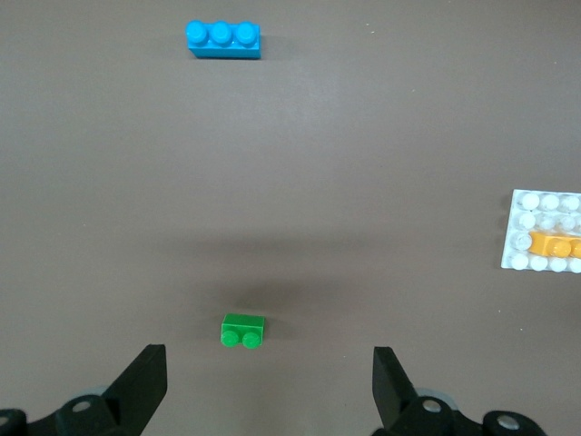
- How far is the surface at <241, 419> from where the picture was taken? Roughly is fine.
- Looks like 60 centimetres.
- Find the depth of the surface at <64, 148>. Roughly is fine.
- About 51 centimetres.
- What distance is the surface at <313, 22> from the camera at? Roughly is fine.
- It's roughly 49 centimetres from the lens.
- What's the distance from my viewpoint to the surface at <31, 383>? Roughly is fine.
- It's about 58 centimetres away.
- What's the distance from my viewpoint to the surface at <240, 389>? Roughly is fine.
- Depth: 59 centimetres.
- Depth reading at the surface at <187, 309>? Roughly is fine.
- Approximately 56 centimetres.
